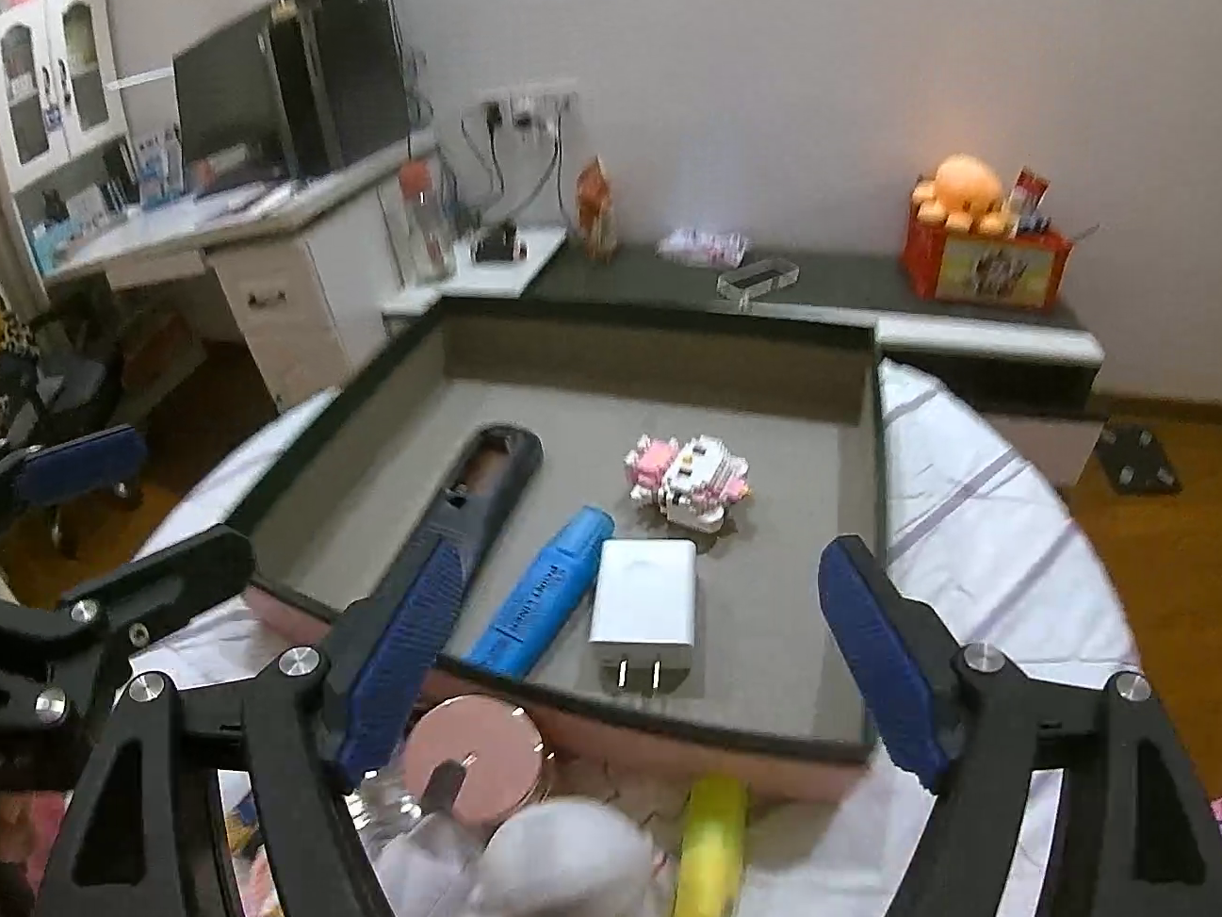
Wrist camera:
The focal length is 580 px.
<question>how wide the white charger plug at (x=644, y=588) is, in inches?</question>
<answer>roughly 1.5 in</answer>
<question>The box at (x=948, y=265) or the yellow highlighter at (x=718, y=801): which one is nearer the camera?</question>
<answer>the yellow highlighter</answer>
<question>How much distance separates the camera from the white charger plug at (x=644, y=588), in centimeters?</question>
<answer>Estimated at 21.8 cm.</answer>
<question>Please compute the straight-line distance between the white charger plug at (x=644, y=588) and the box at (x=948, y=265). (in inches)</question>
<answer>Looks like 40.7 in.</answer>
